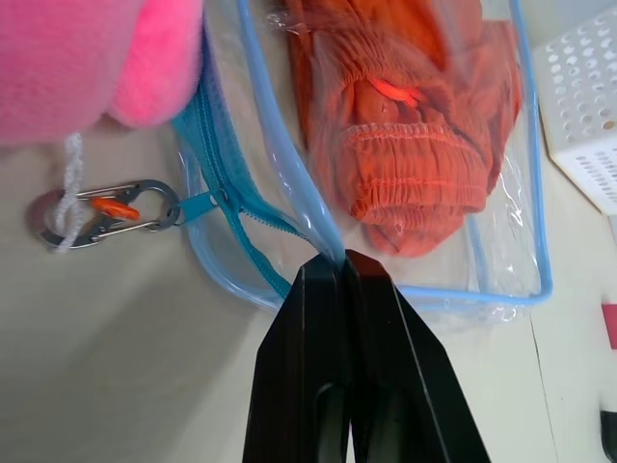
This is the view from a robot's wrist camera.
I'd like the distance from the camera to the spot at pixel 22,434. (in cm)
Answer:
7.9 centimetres
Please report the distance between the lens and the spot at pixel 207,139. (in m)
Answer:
0.106 metres
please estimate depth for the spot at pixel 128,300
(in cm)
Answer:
9.9 centimetres
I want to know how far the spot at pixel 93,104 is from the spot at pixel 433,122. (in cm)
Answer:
12.8 centimetres
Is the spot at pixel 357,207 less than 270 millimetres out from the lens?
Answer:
yep
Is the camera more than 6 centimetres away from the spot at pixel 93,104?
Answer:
yep
